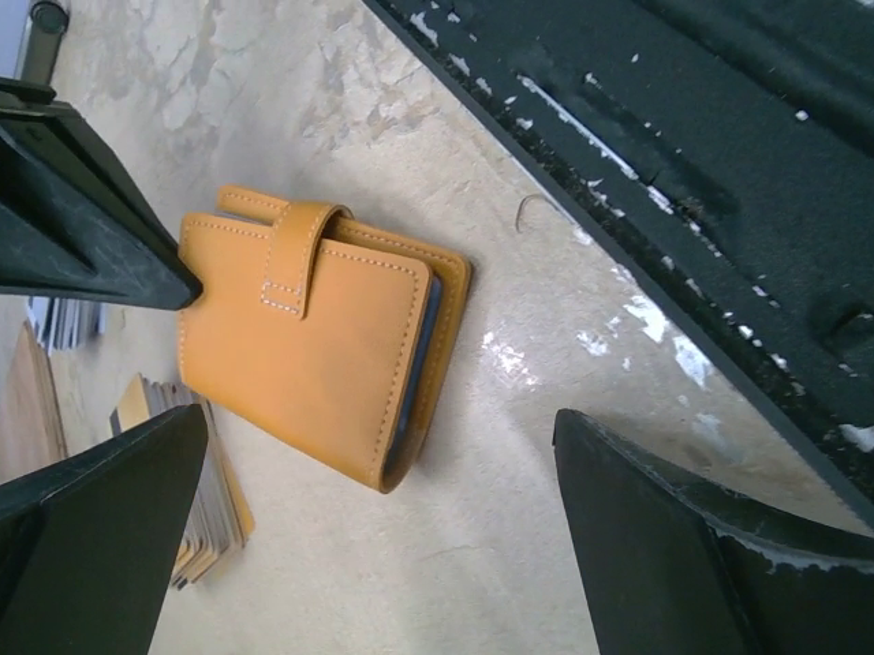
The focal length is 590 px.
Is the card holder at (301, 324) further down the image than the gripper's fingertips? No.
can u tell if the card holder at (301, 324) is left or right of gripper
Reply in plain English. Left, I think.
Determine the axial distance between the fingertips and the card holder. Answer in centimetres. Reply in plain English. The card holder: 5.2 cm.
